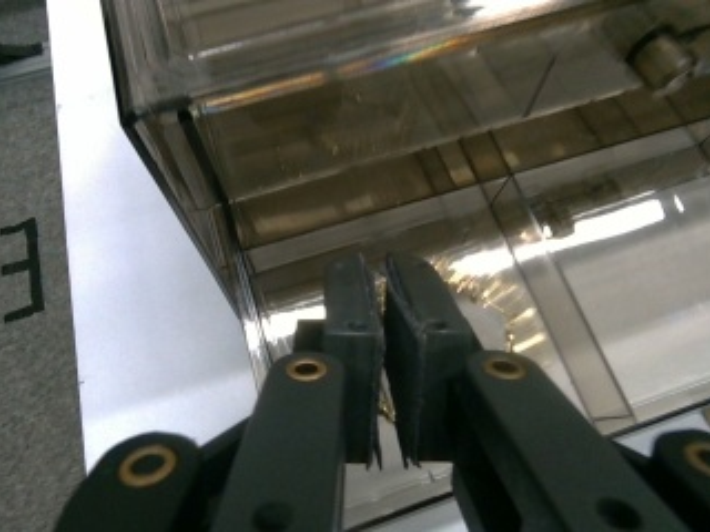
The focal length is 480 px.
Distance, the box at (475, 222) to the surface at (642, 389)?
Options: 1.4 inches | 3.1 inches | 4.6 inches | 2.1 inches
3.1 inches
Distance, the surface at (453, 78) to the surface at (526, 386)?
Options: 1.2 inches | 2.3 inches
2.3 inches
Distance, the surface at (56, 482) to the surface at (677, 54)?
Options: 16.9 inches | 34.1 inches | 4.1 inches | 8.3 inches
34.1 inches
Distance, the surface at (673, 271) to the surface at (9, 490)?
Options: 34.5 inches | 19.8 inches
34.5 inches
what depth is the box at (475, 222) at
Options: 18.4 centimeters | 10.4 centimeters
18.4 centimeters
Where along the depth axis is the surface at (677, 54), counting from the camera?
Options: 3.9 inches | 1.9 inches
3.9 inches
